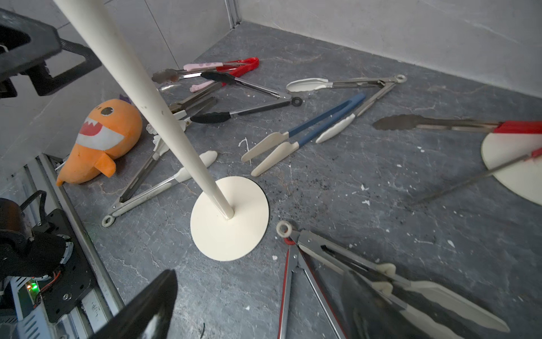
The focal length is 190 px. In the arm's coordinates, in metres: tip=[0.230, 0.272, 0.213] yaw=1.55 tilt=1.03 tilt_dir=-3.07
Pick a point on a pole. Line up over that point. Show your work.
Pole: pixel (87, 14)
Spot straight below the gripper: (282, 290)
Error right in the image ~ -0.077 m
Error up in the image ~ 0.102 m
Image right, in the arm's axes = (cos(yaw), sin(yaw)) = (cos(1.55), sin(1.55)) = (0.021, 1.000)
Image up, in the arm's axes = (-sin(yaw), cos(yaw)) = (-1.000, 0.021)
Move = error right * image right + error up * image up = -0.077 * (0.021, 1.000) + 0.102 * (-1.000, 0.021) = (-0.104, -0.075) m
Goal = tip + move = (0.230, 0.272) + (-0.104, -0.075) = (0.126, 0.197) m
Length of the move = sqrt((-0.104)**2 + (-0.075)**2) = 0.128 m
Already lined up (within 0.02 m)? 0.128 >= 0.02, so no
